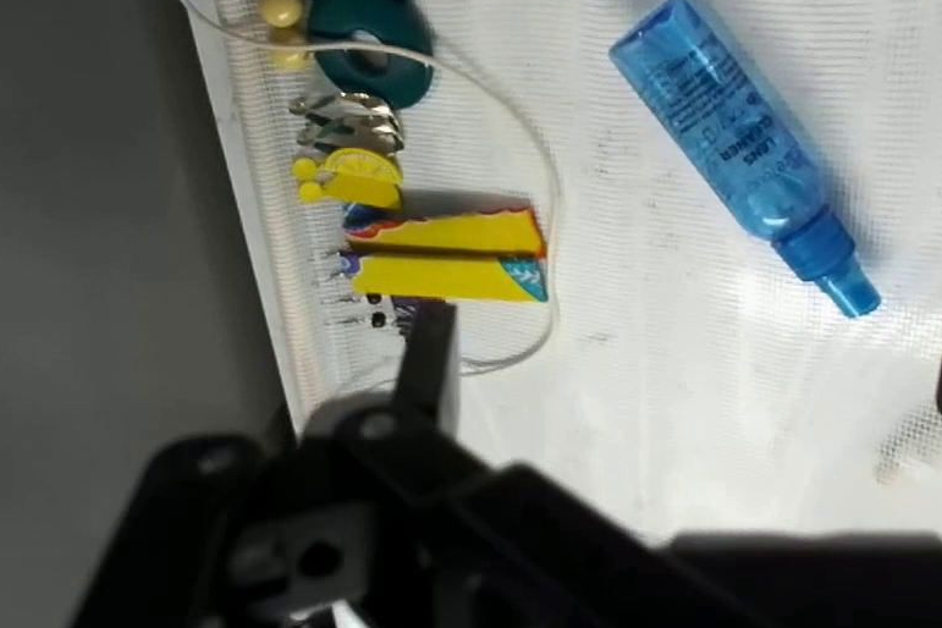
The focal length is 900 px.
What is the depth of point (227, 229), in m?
0.462
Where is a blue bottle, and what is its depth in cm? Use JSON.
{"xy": [686, 73], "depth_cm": 28.0}
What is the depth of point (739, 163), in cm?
28.5
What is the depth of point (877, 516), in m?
0.368
